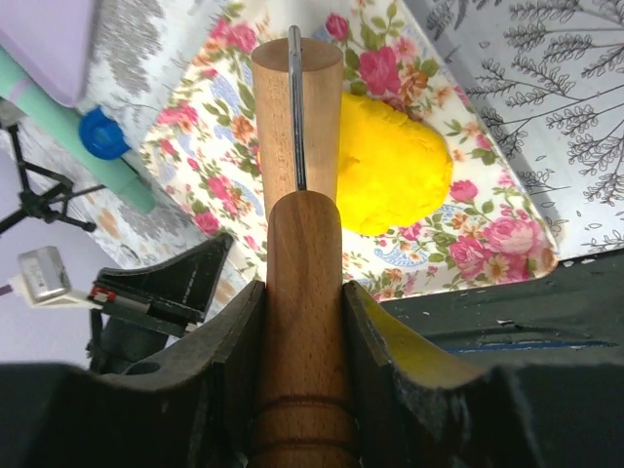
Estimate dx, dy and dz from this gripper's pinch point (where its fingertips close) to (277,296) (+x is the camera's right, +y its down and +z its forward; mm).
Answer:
(-8, -1, -22)

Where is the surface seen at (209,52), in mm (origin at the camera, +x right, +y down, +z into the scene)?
(-67, -119, 275)

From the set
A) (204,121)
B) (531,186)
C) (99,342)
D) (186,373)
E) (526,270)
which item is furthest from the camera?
(99,342)

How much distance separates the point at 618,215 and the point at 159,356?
212 mm

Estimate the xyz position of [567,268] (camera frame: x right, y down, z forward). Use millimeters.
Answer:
(141, 19, 232)

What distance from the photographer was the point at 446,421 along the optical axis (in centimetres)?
4.8

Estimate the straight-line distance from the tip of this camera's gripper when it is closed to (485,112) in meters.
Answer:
0.128

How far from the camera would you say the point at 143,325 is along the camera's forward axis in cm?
36.0

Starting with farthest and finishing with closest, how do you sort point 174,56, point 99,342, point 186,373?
point 99,342 → point 174,56 → point 186,373

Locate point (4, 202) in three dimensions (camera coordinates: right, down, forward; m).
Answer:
(-0.561, -0.058, 0.755)

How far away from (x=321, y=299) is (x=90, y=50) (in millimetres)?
349

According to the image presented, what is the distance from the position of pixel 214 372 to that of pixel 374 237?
235 mm

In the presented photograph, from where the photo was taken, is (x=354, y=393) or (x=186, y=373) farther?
(x=354, y=393)

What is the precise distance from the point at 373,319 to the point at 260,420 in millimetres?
37

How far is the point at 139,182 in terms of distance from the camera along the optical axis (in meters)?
0.455

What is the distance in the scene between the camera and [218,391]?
7.9 centimetres

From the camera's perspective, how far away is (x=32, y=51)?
1.313 ft

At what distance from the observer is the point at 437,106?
0.212 meters

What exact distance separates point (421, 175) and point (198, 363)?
18.5 cm

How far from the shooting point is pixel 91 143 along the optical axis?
39.9 cm

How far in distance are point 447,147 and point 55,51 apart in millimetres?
361

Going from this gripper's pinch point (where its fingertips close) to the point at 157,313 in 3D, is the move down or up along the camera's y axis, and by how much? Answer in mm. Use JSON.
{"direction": "down", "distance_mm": 51}

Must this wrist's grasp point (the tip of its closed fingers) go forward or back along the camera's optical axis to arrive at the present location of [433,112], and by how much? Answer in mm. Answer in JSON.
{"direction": "forward", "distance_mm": 66}

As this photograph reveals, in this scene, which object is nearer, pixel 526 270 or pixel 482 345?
pixel 526 270

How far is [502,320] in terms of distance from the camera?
0.286 meters

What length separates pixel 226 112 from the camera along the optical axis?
0.303 m

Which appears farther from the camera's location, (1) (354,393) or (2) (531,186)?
(2) (531,186)
